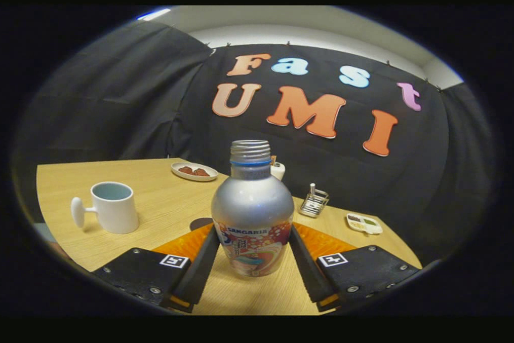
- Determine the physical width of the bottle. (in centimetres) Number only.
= 6.0
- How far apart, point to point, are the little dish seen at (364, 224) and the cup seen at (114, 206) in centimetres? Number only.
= 78.1
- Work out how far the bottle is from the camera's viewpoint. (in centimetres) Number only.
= 10.2
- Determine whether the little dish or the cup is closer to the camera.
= cup
